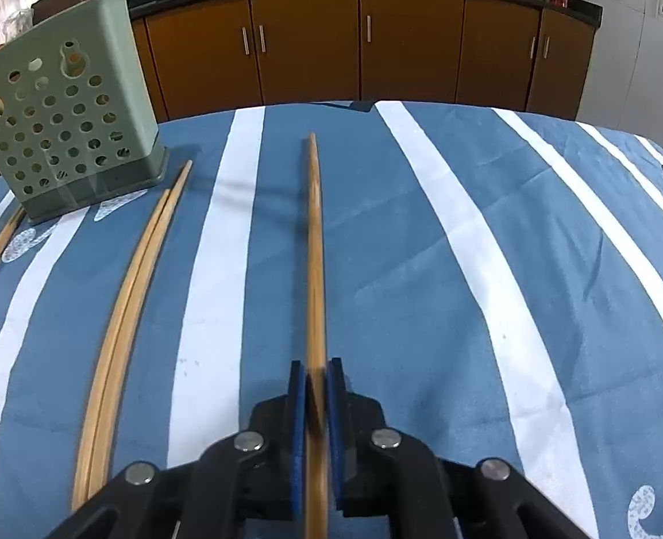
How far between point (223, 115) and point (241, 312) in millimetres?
234

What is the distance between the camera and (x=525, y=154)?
257mm

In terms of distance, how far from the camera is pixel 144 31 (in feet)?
3.01

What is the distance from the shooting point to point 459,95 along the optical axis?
130.5cm

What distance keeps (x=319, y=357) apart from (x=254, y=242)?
0.255ft

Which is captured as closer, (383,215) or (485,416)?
(485,416)

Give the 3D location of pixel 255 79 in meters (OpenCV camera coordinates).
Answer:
(-0.273, -0.714, 1.165)

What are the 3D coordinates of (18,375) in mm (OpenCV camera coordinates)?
(-163, 53, 123)

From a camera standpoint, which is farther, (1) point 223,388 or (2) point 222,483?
(1) point 223,388

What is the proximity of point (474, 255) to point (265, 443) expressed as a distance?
141 millimetres

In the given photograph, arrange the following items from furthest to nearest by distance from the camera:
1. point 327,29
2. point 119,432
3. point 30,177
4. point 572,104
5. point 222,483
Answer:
point 572,104, point 327,29, point 30,177, point 119,432, point 222,483

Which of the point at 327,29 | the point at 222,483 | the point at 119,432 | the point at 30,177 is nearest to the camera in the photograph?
the point at 222,483

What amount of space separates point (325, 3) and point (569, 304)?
1.28 m

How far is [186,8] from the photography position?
0.90 metres

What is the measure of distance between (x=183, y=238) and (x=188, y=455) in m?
0.12

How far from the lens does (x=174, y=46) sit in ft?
3.27

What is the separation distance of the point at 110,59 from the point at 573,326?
292 millimetres

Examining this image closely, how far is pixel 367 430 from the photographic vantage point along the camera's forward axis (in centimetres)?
8.5

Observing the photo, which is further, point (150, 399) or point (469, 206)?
point (469, 206)

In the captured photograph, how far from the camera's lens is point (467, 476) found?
2.69 inches

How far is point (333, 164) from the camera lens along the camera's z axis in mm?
233

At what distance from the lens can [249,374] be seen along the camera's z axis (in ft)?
0.43

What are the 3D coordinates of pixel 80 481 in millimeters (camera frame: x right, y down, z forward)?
(-95, 80, 90)
